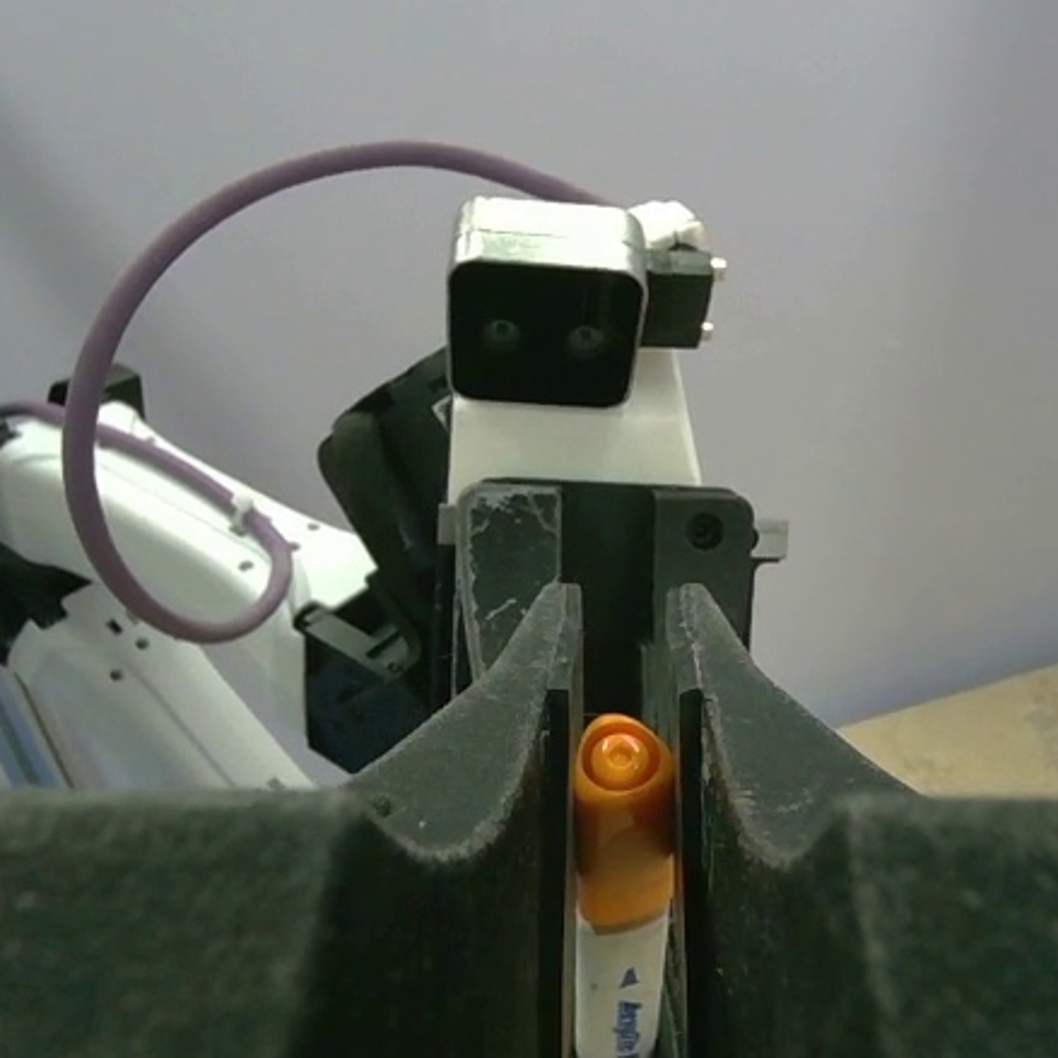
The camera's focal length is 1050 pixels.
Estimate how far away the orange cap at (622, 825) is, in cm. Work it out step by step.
Real size ≈ 2.3 cm
Endpoints: (622, 716), (622, 924)
Apparent size = 924 - 716 = 208 px
Distance from the camera = focal length · real size / apparent size = 1050 · 2.3 / 208 = 11.6 cm
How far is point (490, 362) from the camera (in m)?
0.227
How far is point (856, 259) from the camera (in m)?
0.727
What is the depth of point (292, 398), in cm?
69.9
